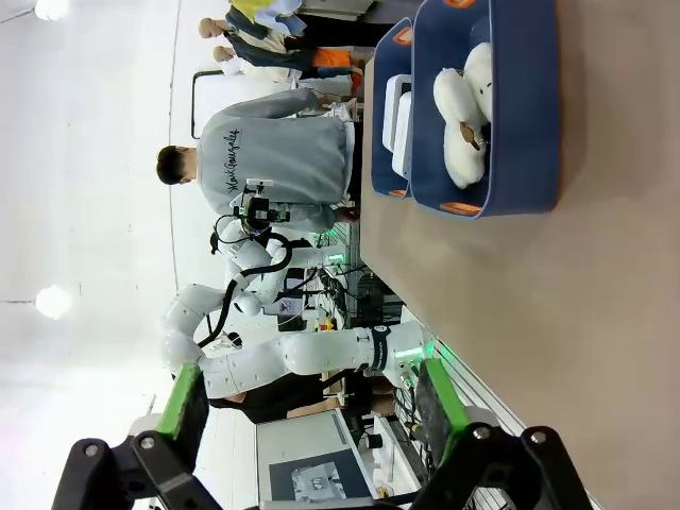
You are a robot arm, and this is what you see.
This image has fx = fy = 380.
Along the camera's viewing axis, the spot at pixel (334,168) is 1.4 meters out.
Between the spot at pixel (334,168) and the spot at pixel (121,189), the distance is 3.7 meters.
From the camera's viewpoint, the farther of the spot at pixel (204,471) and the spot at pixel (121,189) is the spot at pixel (121,189).
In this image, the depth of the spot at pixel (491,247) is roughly 0.5 meters.
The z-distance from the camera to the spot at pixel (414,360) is 1.0 meters.
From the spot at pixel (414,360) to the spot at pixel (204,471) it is 3.1 meters.
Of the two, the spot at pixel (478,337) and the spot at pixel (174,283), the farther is the spot at pixel (174,283).
